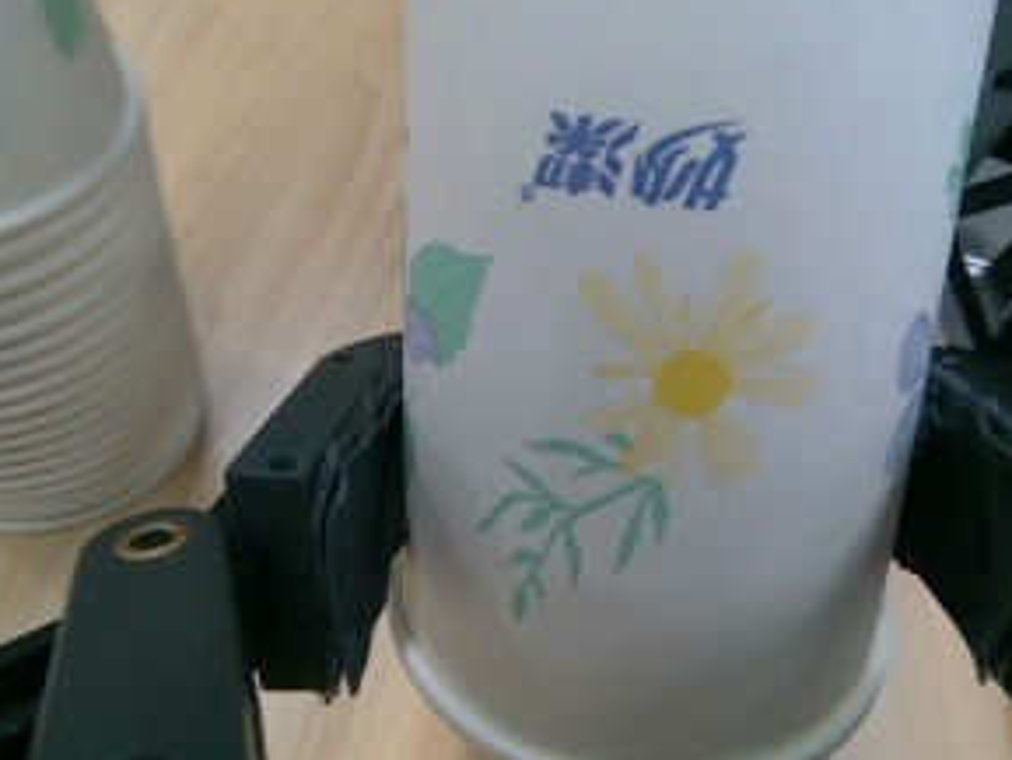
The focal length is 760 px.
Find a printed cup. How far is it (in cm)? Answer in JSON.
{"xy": [691, 117], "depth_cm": 5.9}
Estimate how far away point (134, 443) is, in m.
0.178
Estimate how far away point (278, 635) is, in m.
0.073
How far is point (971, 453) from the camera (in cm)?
7.9
